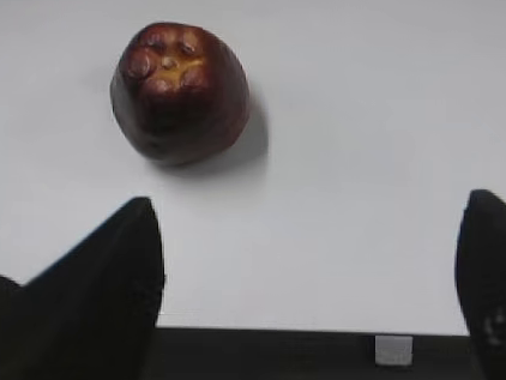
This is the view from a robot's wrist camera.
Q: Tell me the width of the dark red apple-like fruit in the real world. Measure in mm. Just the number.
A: 67
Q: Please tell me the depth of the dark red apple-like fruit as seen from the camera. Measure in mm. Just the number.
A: 262
